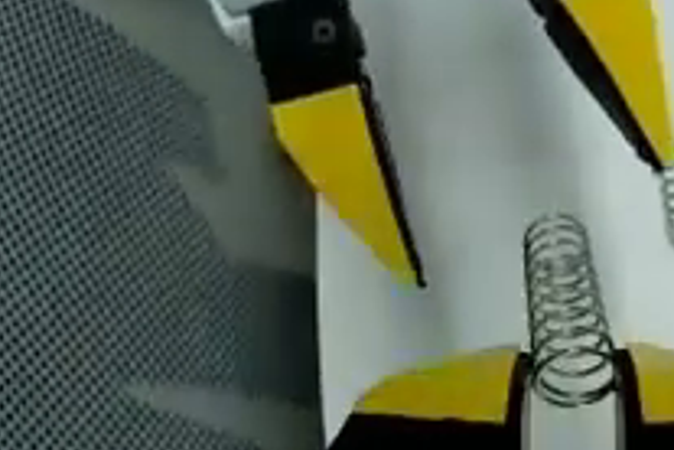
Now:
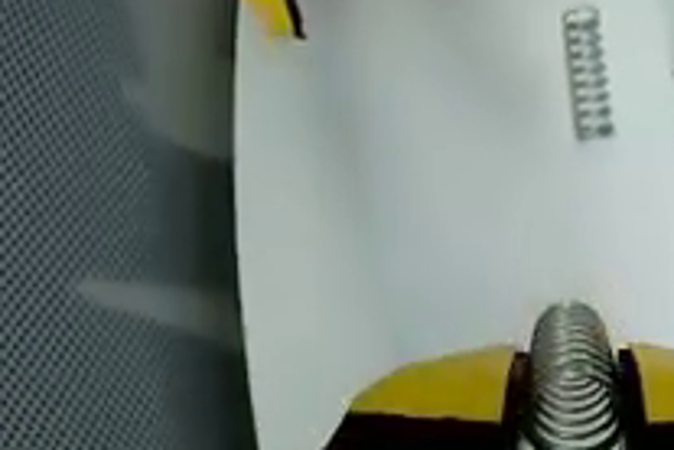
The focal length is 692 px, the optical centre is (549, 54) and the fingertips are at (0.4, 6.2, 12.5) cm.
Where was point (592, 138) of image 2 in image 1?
out of view
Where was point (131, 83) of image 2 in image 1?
[210, 187]
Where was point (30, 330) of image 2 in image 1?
[100, 429]
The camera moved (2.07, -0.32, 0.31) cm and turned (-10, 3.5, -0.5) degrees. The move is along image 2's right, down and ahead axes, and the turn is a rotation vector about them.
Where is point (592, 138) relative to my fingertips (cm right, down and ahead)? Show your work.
In image 1: out of view, so can't triangulate
Depth ~ 27.2 cm
Right of the camera = (x - centre x) * depth / focal length = (592 - 549) * 27.2 / 692 = 1.7 cm
Down from the camera = (y - centre y) * depth / focal length = (138 - 54) * 27.2 / 692 = 3.3 cm
Offset = (right, down, depth) - fingertips = (1.7, 3.3, 27.2) - (0.4, 6.2, 12.5) = (1.3, -2.9, 14.7) cm
Between the fingers? no
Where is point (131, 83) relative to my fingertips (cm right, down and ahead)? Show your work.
In image 1: (210, 187)
Lens distortion: too large to triangulate
Depth ~ 26.1 cm
Right of the camera ~ -18.1 cm
Down from the camera ~ 1.2 cm
Offset = (right, down, depth) - fingertips = (-18.1, 1.2, 26.1) - (0.4, 6.2, 12.5) = (-18.5, -5.0, 13.6) cm
Between the fingers? no
